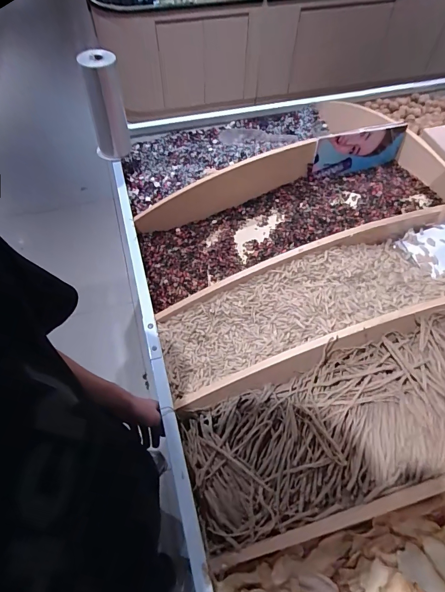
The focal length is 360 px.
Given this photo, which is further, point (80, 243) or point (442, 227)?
point (80, 243)

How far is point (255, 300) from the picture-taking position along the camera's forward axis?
732 mm

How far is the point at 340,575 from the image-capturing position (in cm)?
53.4

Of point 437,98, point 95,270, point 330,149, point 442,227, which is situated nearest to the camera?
point 442,227

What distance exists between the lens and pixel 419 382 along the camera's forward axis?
0.609m

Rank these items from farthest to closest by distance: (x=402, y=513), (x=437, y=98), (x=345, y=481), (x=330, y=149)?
(x=437, y=98)
(x=330, y=149)
(x=345, y=481)
(x=402, y=513)

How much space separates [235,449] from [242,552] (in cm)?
15.3

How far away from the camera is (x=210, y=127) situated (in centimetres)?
124.1

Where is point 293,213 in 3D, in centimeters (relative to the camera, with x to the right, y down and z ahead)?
(18.5, -21.4, 93.1)

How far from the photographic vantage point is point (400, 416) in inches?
23.49

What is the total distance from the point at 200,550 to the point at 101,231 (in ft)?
5.678

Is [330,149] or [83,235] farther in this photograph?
[83,235]

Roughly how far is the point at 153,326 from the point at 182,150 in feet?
2.245

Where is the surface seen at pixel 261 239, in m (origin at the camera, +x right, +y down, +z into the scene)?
(0.099, -0.145, 0.918)

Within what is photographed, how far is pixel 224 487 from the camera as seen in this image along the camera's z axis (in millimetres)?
632

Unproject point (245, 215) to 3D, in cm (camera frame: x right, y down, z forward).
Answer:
(6.2, -21.7, 96.7)

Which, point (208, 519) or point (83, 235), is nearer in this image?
point (208, 519)

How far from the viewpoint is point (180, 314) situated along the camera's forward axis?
77.5 centimetres

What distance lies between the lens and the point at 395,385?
0.617m

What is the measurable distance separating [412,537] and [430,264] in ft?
1.586

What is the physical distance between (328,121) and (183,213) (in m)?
0.644

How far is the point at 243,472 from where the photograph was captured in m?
0.631

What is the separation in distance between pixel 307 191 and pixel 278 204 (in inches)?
3.19
